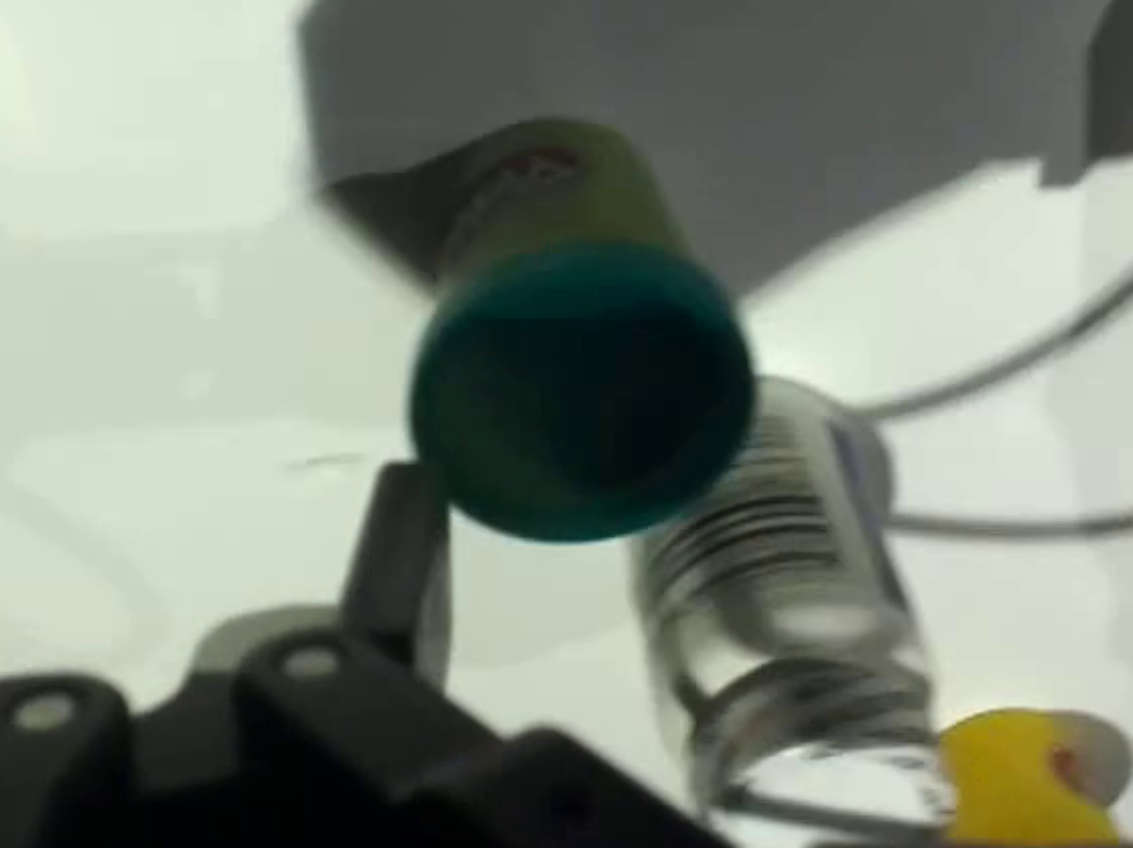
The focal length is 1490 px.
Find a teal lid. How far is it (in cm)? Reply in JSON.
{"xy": [579, 370], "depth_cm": 21.1}
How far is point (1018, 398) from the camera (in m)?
0.294
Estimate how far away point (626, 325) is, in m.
0.208
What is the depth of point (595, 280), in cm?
20.5
